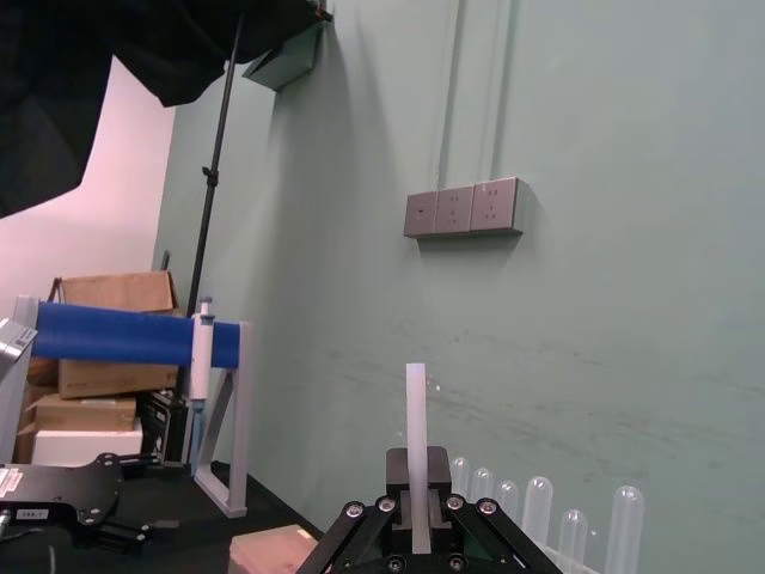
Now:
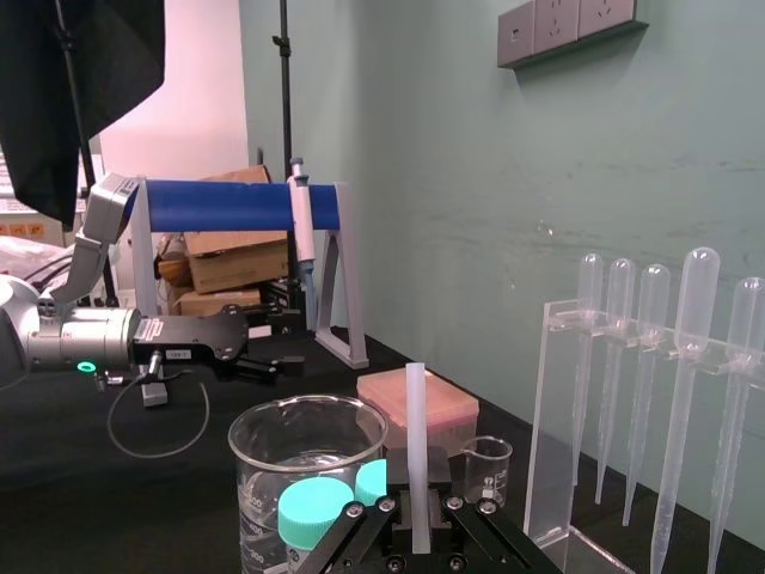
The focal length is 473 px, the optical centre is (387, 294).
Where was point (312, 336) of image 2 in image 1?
[189, 473]
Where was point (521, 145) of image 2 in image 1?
[418, 305]
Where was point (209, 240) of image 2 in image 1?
hidden
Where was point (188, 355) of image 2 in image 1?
[44, 516]
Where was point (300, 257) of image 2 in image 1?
[192, 395]
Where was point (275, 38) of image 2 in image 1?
[205, 169]
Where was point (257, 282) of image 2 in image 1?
[136, 391]
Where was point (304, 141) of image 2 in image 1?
[215, 258]
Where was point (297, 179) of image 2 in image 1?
[202, 318]
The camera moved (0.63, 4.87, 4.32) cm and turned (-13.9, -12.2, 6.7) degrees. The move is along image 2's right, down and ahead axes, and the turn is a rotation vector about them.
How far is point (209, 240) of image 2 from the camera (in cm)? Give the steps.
In image 1: hidden, so can't triangulate
Depth by eye ~ 178.7 cm
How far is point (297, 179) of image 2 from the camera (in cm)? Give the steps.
In image 1: (202, 318)
Lens distortion: small
Corrected for the turn = (202, 318) rotated by (13.9, 12.2, -6.7) degrees = (307, 219)
Disparity in y = 219 - 179 = 40 px
Pixels from centre = 219 - 294 = -75 px
Depth = (focal length * move down - pixels from centre * move ahead) / disparity = (473 * 4.87 - (-75) * 4.32) / 40 = (2303.51 - (-324)) / 40 = 2627.51 / 40 = 65.7 cm
